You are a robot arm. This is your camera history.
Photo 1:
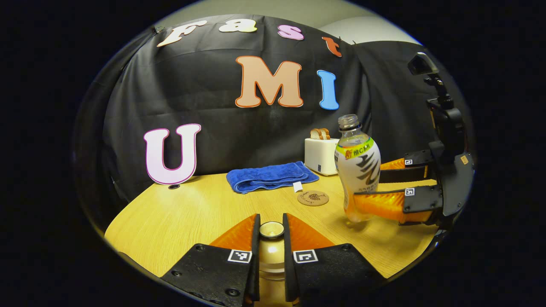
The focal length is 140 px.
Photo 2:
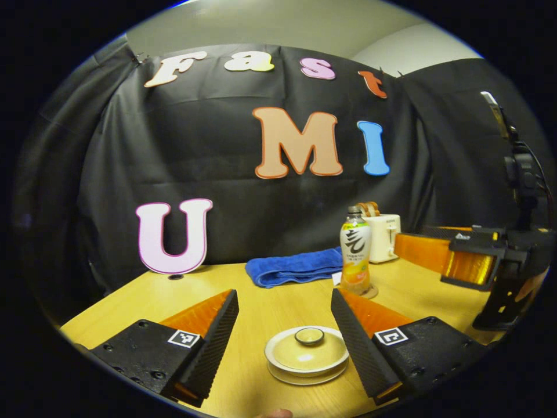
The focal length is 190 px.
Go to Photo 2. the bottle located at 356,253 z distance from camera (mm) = 299
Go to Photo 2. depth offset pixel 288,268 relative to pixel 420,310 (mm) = 273
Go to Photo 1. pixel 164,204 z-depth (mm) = 296
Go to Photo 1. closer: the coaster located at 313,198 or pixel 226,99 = coaster located at 313,198
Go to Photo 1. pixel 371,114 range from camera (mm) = 630
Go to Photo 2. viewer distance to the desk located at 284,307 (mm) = 312
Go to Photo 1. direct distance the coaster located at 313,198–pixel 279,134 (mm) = 421
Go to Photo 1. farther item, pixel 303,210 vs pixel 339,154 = pixel 303,210
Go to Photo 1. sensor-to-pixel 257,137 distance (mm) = 653
